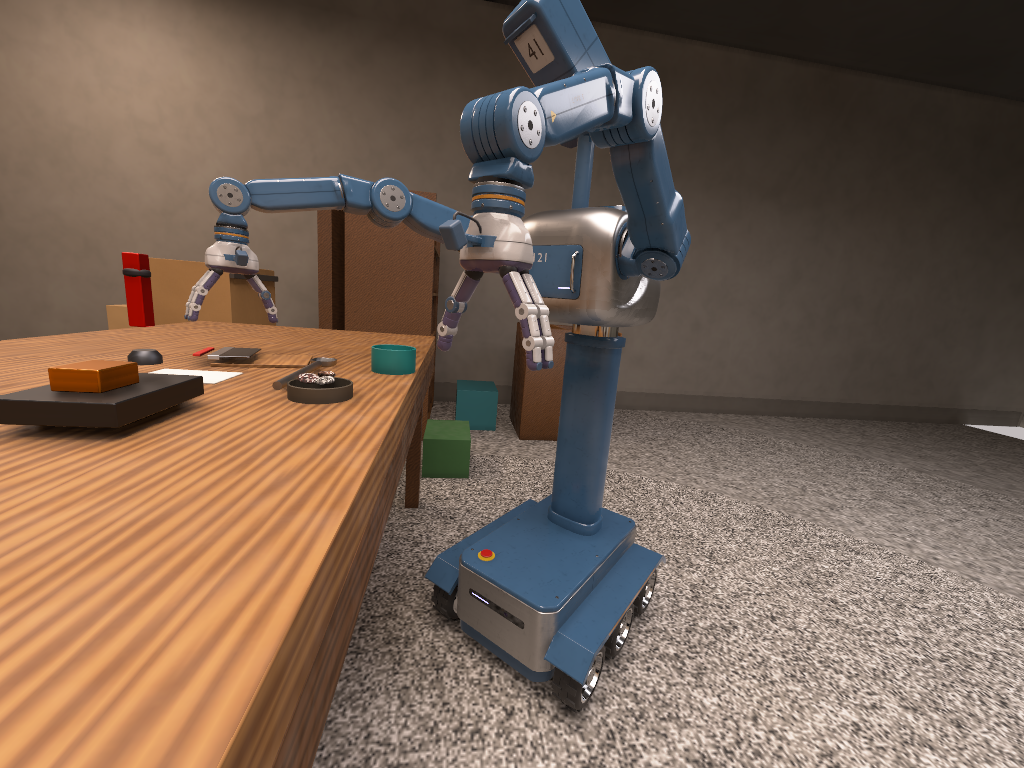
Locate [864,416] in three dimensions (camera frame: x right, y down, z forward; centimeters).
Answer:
(381.5, 35.2, 444.5)

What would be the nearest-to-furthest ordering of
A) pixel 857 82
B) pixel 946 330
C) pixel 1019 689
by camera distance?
pixel 1019 689, pixel 857 82, pixel 946 330

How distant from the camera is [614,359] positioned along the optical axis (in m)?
1.169

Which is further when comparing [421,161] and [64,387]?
[421,161]

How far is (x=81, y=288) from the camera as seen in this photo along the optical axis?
127.31 inches

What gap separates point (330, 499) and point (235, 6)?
14.105 ft

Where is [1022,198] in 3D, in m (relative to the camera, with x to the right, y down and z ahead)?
(5.172, -1.879, 4.161)

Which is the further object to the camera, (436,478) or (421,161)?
(421,161)

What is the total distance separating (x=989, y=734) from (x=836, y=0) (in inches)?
165.33

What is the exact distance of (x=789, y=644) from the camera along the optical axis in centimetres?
126.2

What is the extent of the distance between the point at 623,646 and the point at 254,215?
150.04 inches

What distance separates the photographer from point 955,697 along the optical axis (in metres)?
1.124

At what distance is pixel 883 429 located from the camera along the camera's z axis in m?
4.106

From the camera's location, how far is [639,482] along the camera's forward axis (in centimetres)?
236.1

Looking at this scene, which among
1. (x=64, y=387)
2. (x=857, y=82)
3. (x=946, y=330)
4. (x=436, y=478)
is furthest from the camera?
(x=946, y=330)

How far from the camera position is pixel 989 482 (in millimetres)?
2835

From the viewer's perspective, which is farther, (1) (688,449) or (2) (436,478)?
(1) (688,449)

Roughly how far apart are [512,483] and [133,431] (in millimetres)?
1855

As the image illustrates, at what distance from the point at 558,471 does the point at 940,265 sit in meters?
5.338

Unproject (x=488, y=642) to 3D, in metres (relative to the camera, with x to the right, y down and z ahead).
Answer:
(-0.063, 0.691, 1.097)

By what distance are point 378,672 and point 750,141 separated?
4644 millimetres

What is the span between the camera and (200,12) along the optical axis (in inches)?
117.02

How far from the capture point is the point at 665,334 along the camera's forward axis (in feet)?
12.985
